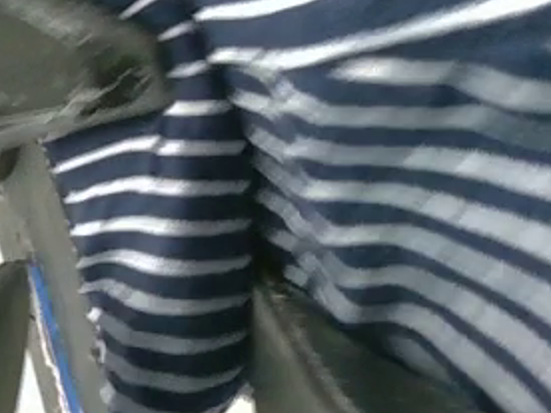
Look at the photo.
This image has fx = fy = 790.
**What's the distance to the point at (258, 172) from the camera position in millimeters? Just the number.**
131

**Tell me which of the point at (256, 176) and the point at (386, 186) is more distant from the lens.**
point at (256, 176)

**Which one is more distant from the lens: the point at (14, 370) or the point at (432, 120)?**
point at (14, 370)

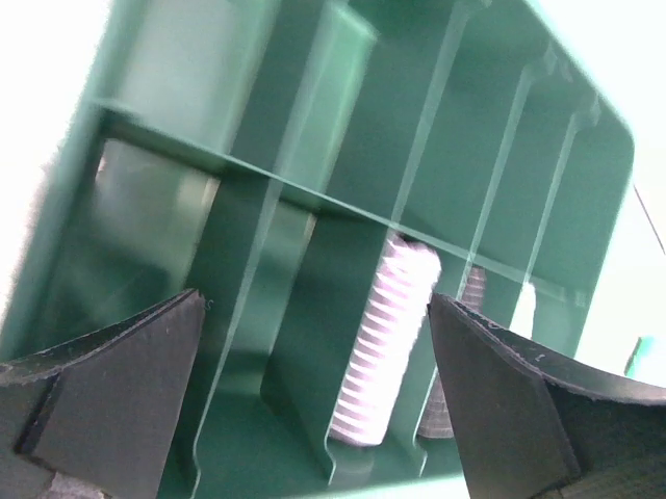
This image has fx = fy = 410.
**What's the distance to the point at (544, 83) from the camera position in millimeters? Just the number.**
241

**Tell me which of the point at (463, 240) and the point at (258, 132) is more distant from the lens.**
point at (463, 240)

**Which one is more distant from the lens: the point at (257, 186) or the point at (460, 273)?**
point at (460, 273)

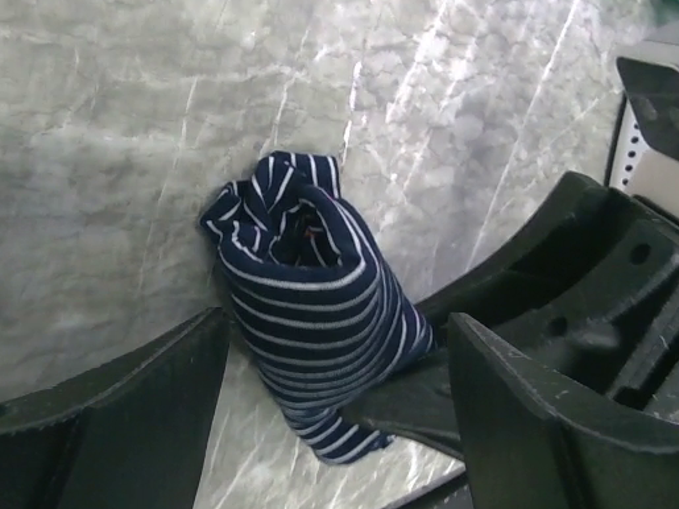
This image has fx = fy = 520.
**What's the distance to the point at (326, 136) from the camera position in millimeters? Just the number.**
193

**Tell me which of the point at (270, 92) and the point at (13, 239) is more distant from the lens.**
point at (270, 92)

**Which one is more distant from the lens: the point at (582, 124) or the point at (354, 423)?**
point at (582, 124)

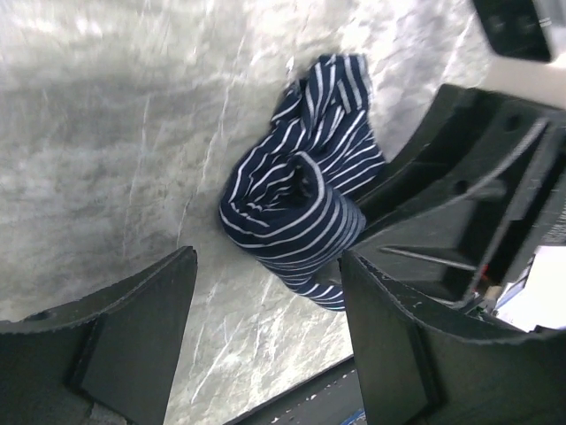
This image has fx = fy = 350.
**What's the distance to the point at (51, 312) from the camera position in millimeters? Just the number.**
78

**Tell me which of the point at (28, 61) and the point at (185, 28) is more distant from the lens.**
point at (185, 28)

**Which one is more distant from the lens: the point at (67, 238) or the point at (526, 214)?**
point at (526, 214)

